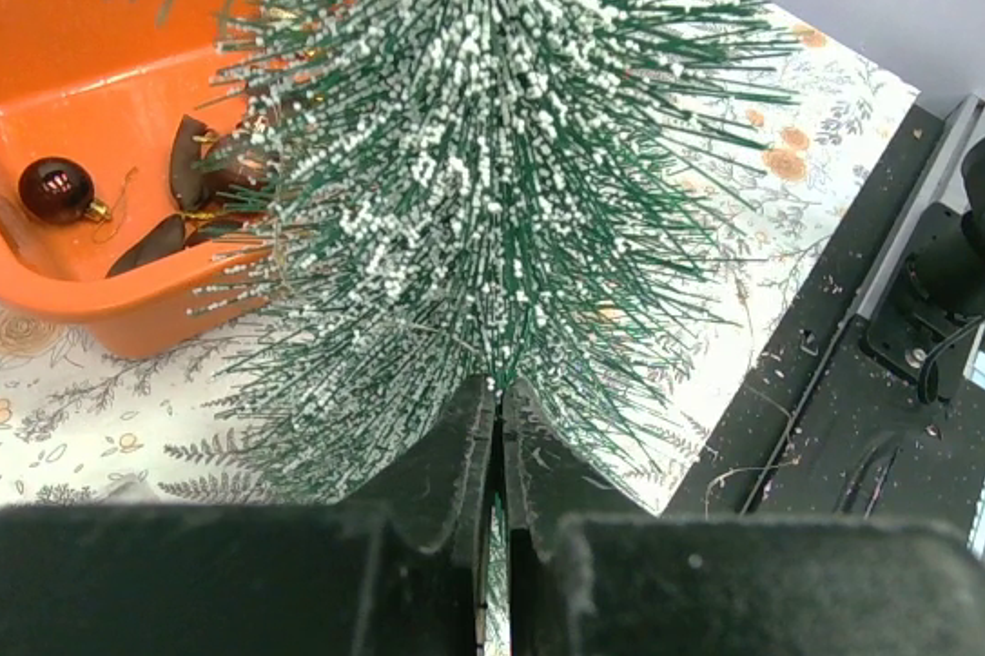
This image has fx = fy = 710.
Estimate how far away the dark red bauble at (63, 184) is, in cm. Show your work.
Real size ≈ 3.6 cm
Edges: (63, 160), (63, 223)
Size in pixels = 223 − 160 = 63 px
Depth = focal length × real size ÷ size in pixels = 710 × 3.6 ÷ 63 = 40.6 cm
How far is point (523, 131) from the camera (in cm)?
11.9
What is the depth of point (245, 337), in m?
0.41
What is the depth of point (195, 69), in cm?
50.5
